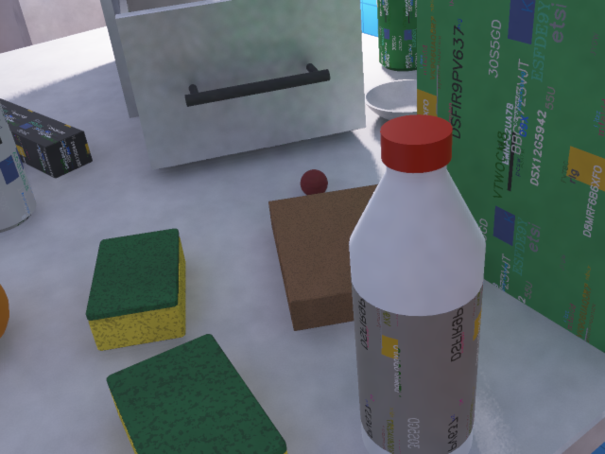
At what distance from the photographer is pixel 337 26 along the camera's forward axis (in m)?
0.638

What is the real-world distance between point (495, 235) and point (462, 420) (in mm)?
161

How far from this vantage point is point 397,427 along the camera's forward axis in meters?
0.337

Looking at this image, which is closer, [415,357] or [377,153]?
[415,357]

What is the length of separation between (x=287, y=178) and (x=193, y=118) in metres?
0.109

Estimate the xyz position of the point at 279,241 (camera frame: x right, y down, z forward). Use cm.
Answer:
(-1.8, 1.1, 50.9)

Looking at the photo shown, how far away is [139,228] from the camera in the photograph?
59.7 cm

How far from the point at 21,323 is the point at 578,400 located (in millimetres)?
389

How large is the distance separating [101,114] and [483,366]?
0.606 metres

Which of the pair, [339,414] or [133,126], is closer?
[339,414]

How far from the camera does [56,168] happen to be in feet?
2.278

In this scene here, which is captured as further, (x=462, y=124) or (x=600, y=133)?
(x=462, y=124)

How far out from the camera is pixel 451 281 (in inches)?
11.25

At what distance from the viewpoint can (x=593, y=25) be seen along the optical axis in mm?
339

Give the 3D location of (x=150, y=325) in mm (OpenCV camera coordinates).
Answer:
(-104, 68, 455)

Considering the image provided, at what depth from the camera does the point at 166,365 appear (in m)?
0.397

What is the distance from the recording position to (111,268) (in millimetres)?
487
